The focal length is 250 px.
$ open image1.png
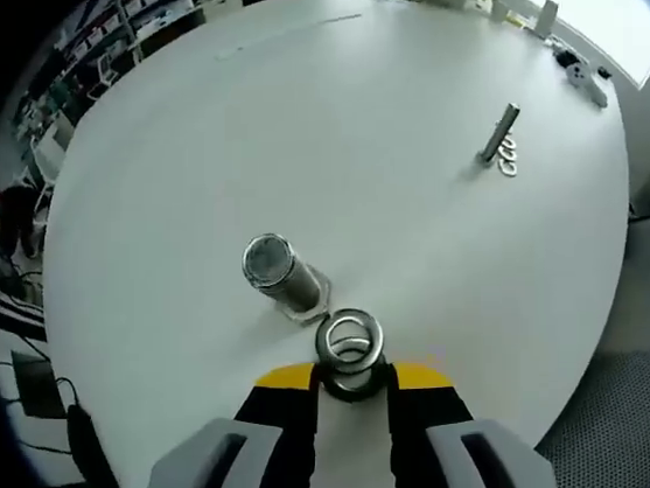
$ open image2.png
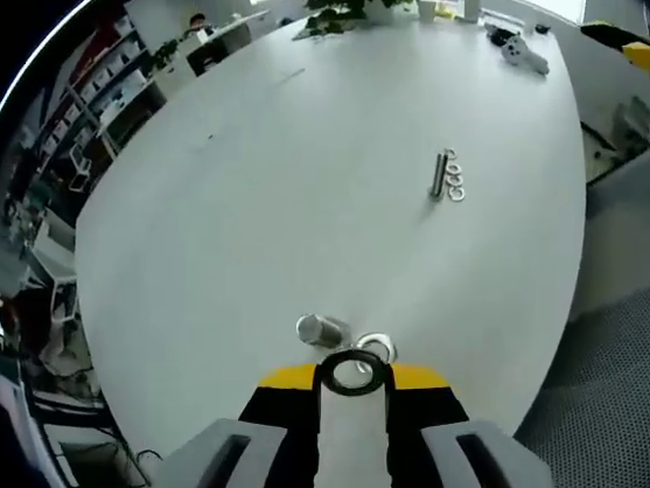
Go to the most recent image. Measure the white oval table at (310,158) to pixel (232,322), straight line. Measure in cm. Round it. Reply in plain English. Looks like 21 centimetres.
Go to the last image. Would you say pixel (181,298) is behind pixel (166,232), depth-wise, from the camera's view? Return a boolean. False
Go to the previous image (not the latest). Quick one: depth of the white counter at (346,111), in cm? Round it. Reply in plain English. It's 20 centimetres away.
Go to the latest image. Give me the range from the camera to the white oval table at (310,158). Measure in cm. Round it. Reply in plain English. Estimated at 30 centimetres.
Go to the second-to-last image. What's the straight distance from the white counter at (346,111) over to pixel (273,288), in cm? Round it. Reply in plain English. It's about 18 centimetres.
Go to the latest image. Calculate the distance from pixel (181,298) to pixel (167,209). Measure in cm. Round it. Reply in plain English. Estimated: 17 centimetres.
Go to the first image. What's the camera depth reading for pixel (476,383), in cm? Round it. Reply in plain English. Roughly 11 centimetres from the viewpoint.
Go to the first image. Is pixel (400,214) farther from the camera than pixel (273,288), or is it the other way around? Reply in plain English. My answer is pixel (400,214).
